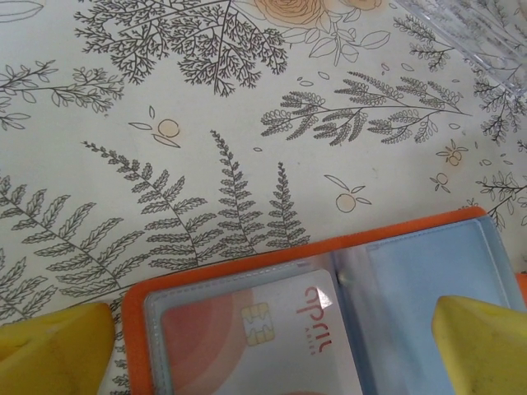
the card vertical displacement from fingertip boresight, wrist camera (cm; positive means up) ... -1
